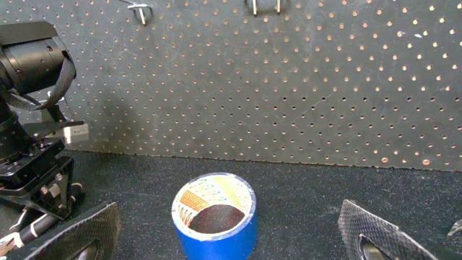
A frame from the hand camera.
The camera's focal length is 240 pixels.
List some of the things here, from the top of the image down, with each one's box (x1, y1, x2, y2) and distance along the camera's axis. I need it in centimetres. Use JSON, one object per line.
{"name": "black pegboard", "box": [0, 0, 462, 170], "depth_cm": 30.6}
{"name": "blue tape roll", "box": [172, 173, 257, 260], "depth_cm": 28.8}

